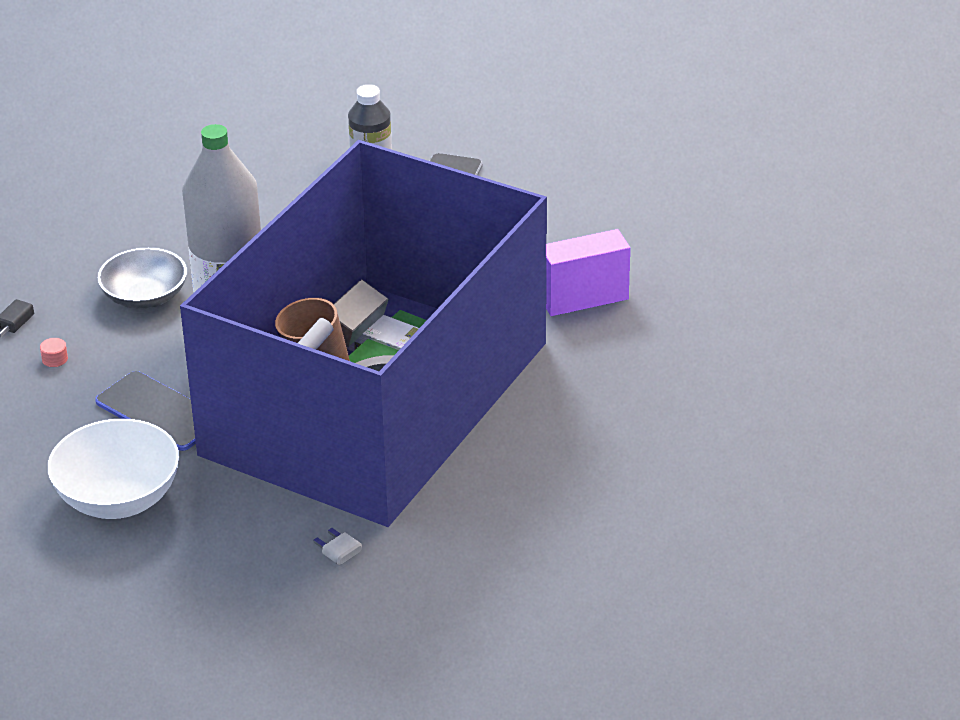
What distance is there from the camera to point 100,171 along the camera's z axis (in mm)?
3194

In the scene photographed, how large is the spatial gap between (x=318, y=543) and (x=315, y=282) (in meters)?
0.39

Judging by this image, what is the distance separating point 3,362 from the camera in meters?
2.87

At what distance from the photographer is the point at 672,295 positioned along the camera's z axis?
295.8 centimetres

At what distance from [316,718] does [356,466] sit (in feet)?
1.04

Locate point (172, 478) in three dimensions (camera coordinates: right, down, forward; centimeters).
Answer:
(-34.6, 13.3, 262.5)

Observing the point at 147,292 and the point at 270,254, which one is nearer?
the point at 270,254

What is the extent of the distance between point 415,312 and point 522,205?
9.61 inches

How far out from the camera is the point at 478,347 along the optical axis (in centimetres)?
270.0

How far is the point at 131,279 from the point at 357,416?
568mm

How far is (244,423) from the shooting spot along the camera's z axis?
264.9cm

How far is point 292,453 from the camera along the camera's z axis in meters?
2.64

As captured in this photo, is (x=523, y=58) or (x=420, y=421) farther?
(x=523, y=58)

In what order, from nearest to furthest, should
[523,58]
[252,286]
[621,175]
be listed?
[252,286] → [621,175] → [523,58]

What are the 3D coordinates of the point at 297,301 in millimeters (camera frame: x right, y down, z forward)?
(-216, -69, 2761)

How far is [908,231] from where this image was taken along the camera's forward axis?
3061mm

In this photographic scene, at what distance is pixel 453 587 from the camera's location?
254.9 centimetres
